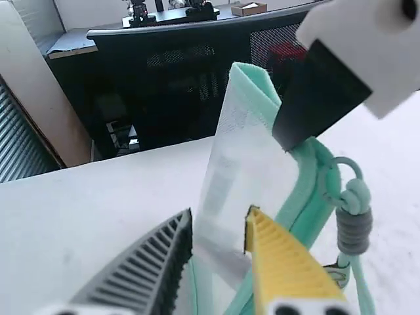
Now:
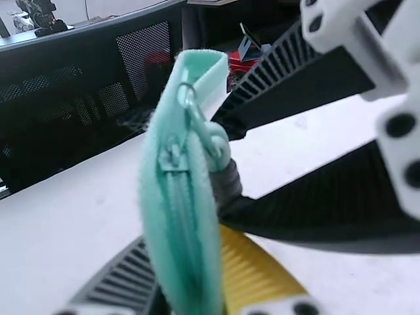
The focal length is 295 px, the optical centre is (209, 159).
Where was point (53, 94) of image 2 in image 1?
[185, 67]
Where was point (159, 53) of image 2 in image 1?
[287, 45]
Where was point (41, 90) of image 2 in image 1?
[176, 62]
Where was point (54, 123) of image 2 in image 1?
[178, 93]
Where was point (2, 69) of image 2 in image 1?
[153, 39]
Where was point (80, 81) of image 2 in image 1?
[209, 60]
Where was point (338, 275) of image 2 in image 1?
out of view
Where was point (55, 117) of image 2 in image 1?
[180, 88]
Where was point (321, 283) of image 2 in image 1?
out of view
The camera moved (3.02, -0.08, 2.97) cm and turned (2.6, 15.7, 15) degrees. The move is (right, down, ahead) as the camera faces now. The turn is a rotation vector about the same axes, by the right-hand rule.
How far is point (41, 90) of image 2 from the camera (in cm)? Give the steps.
Same point in image 1: (176, 62)
Lens distortion: small
Corrected for the turn = (176, 62) rotated by (-2.6, -15.7, -15) degrees = (66, 93)
Disparity in x = 66 - 41 = 25 px
Pixels from centre = 66 - 209 = -143 px
Depth = (focal length * move right - pixels from centre * move ahead) / disparity = (295 * 3.02 - (-143) * 2.97) / 25 = (890.9 - (-424.71)) / 25 = 1315.61 / 25 = 52.6 cm
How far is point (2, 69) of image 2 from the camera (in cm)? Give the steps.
Same point in image 1: (153, 39)
Lens distortion: small
Corrected for the turn = (153, 39) rotated by (-2.6, -15.7, -15) degrees = (33, 73)
Disparity in x = 33 - 2 = 31 px
Pixels from centre = 33 - 209 = -176 px
Depth = (focal length * move right - pixels from centre * move ahead) / disparity = (295 * 3.02 - (-176) * 2.97) / 31 = (890.9 - (-522.72)) / 31 = 1413.62 / 31 = 45.6 cm
